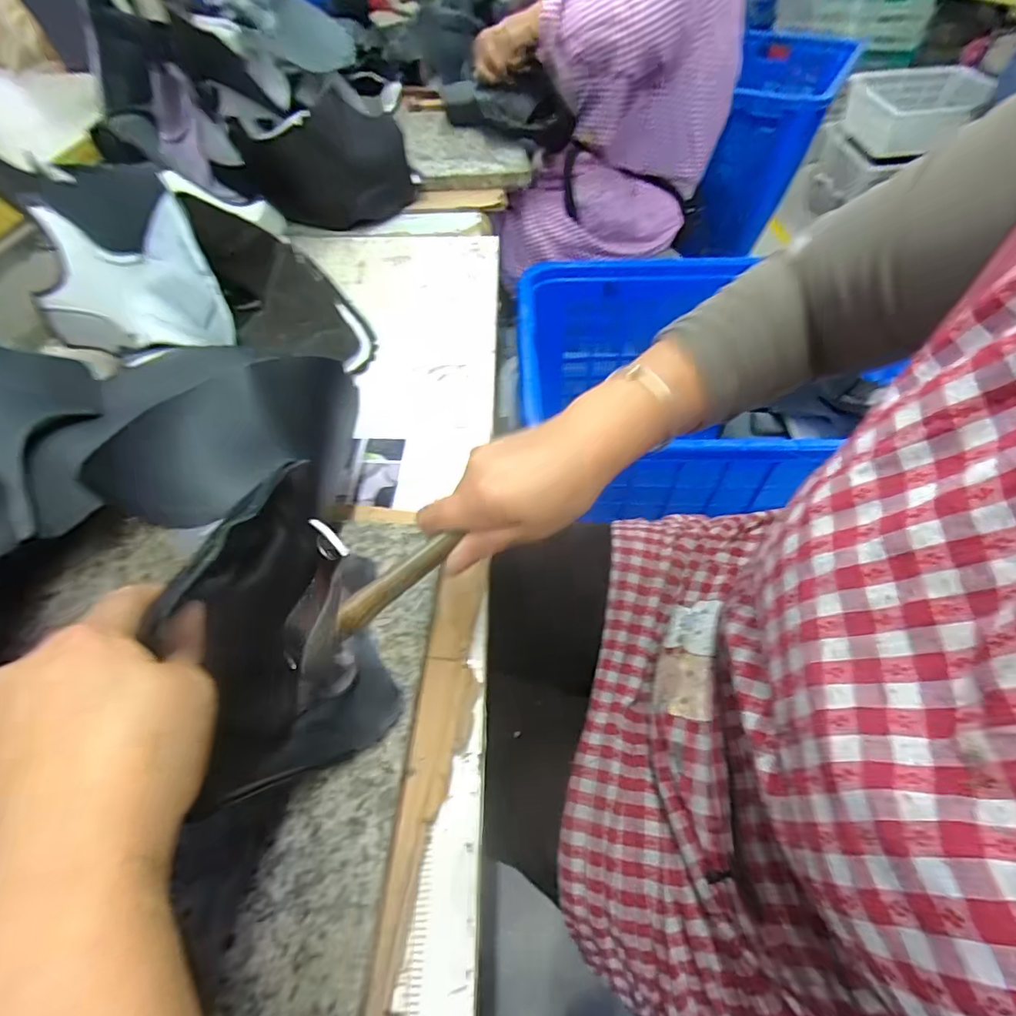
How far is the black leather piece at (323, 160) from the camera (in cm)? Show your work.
Endpoints: (253, 186), (403, 137)
Actual span ≈ 23.7 cm
Apparent span = √((403 − 253)² + (186 − 137)²) = 158 px
Focal length ≈ 500 px
Depth = focal length × actual span ÷ apparent span = 500 × 23.7 ÷ 158 = 75.0 cm
